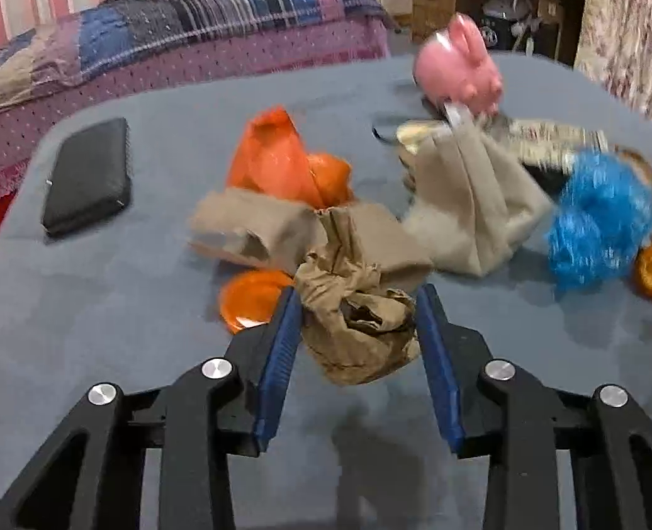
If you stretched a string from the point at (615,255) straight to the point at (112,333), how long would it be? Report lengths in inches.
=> Somewhere around 10.7 in.
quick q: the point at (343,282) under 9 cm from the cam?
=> no
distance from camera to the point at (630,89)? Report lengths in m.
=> Around 1.021 m.
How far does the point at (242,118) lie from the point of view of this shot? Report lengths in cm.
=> It's roughly 35.0 cm from the lens.
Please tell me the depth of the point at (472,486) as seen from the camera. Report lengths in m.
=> Close to 0.130 m.
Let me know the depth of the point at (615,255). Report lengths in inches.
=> Somewhere near 6.4 in.
